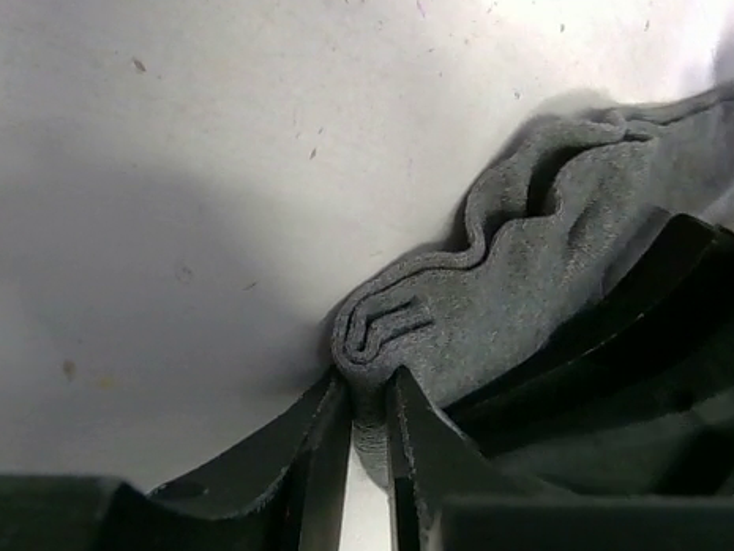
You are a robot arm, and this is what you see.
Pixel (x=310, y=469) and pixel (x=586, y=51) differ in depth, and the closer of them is pixel (x=310, y=469).
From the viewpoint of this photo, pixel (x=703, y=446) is 15.6 centimetres away.
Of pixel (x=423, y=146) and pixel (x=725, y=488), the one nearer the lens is pixel (x=423, y=146).
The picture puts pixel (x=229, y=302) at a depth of 11.7 centimetres.
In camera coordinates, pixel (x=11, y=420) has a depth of 10.1 centimetres.
